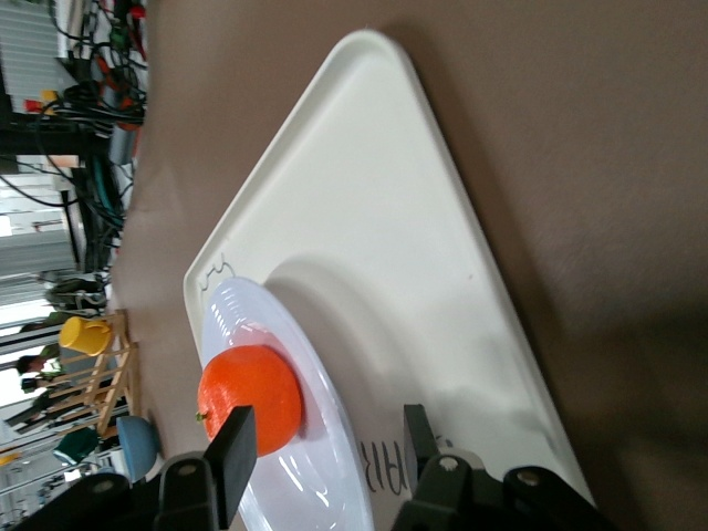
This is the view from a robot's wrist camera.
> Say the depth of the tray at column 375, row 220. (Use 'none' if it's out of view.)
Estimated at 207 millimetres.
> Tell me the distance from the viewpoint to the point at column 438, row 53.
167 millimetres.
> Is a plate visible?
yes
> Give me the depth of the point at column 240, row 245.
Estimated at 344 millimetres.
